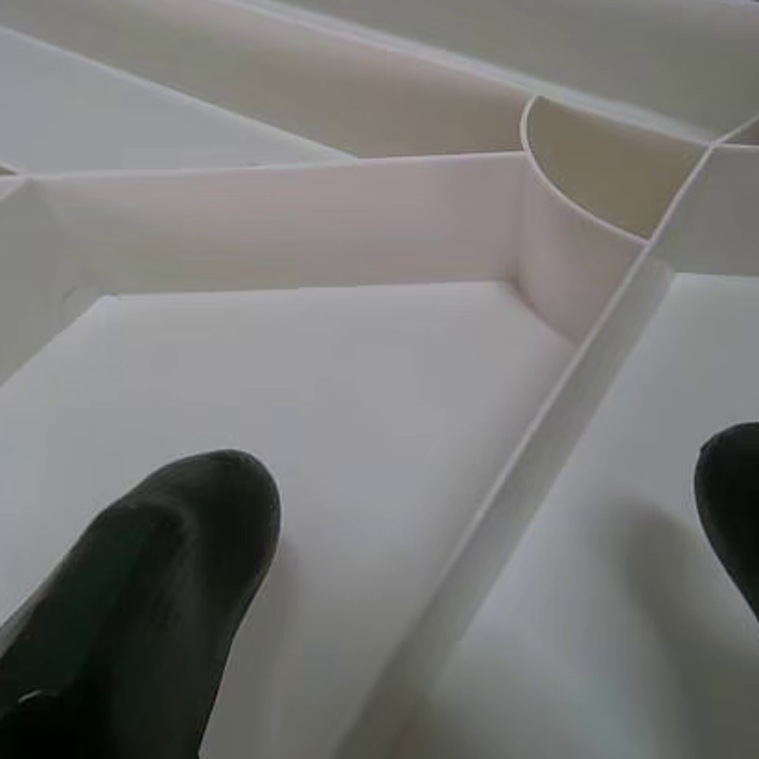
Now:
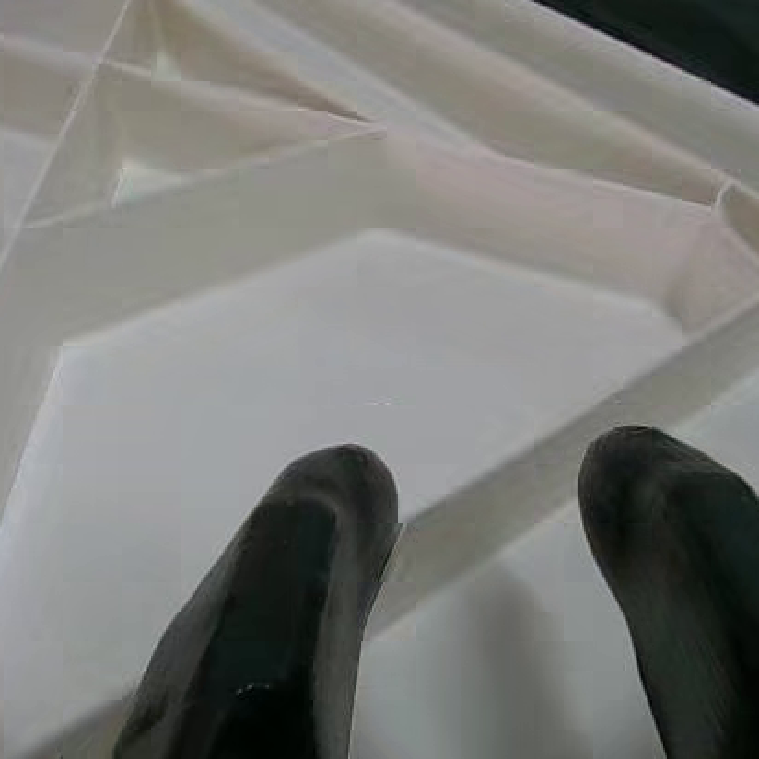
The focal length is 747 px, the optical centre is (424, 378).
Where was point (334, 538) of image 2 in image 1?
on the gripper
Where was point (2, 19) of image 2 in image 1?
out of view
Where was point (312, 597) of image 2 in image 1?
on the gripper
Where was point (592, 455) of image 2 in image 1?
on the gripper
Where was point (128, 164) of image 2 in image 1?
out of view
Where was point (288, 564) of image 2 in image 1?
on the gripper
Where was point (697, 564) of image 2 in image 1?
on the gripper
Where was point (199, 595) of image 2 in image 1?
on the gripper
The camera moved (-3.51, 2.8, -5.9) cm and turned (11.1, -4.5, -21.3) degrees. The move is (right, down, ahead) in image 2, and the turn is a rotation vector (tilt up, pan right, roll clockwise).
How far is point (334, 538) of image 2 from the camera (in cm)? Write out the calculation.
Same point in image 1: it moves with the camera, so can't triangulate
Estimated depth ≈ 7.4 cm
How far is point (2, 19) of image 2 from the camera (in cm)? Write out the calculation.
Same point in image 1: out of view, so can't triangulate
Estimated depth ≈ 25.2 cm
